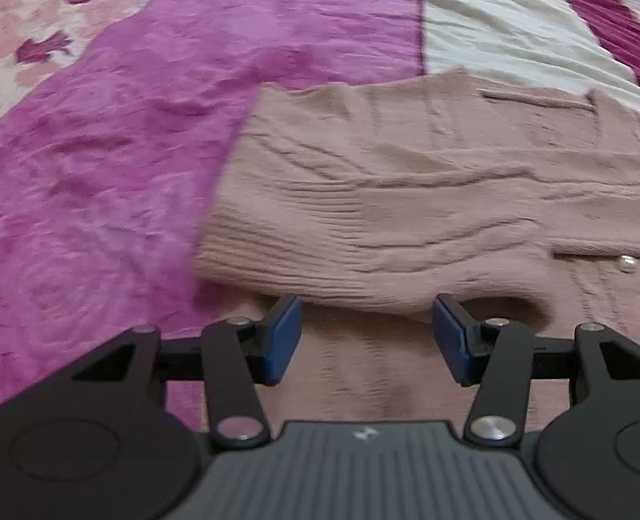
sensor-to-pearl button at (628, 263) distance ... 22.1 centimeters
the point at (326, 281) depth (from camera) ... 21.3 centimeters
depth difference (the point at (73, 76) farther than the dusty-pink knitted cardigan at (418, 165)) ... 12.3 centimeters
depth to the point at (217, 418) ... 6.8 centimeters
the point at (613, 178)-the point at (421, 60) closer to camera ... The point at (613, 178)
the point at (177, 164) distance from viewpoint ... 29.7 centimeters
